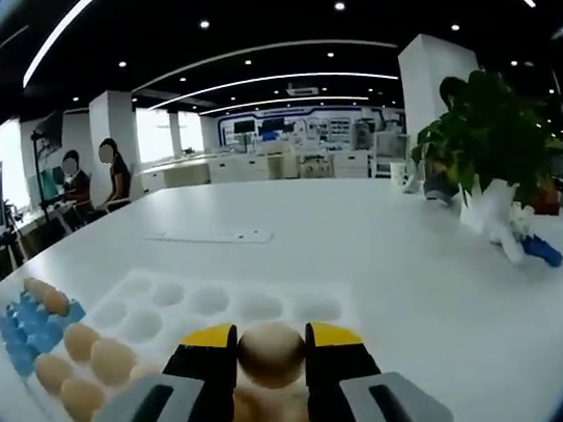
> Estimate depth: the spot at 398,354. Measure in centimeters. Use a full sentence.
From the viewpoint of this photo, the spot at 398,354 is 15.3 cm away.
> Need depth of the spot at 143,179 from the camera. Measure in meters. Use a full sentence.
The distance between the lens and the spot at 143,179 is 3.104 m.
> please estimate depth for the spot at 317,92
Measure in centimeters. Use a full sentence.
Measured from the camera, the spot at 317,92 is 572.9 cm away.
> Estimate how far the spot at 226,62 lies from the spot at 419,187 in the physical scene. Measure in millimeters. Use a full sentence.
The distance of the spot at 419,187 from the spot at 226,62 is about 4863 mm.
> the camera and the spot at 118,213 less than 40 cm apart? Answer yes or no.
No
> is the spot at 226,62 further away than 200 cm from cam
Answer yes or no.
Yes
